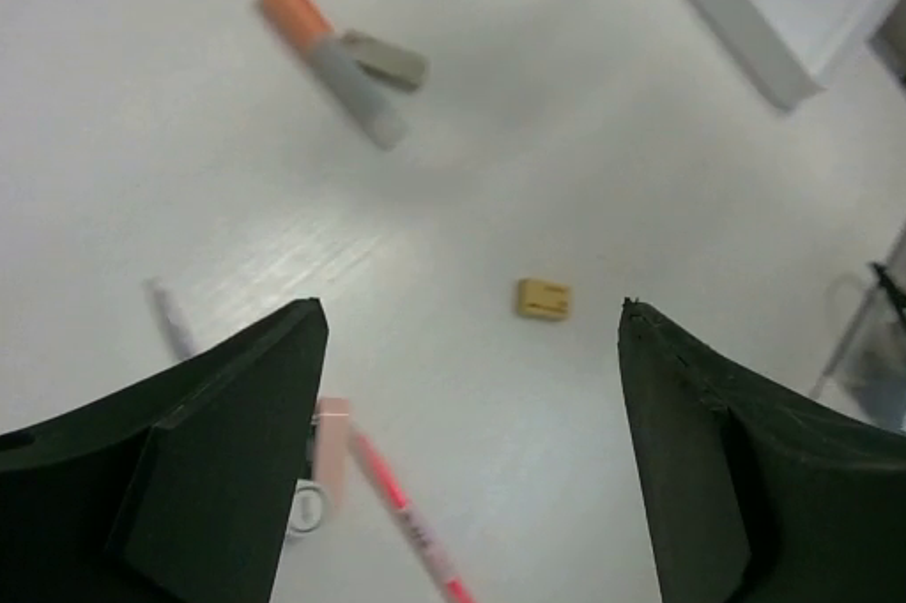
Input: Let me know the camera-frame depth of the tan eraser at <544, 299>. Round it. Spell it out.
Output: Forty-three centimetres
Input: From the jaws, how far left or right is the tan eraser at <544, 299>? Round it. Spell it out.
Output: Right four centimetres
